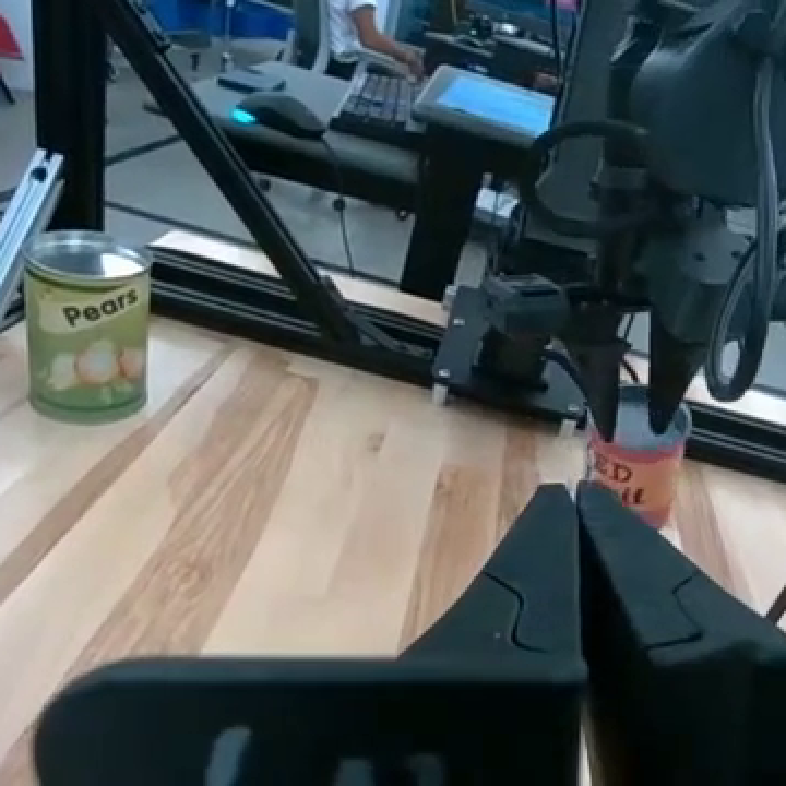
Query: what length is the green can at x=86, y=274
(in m)
Result: 0.117
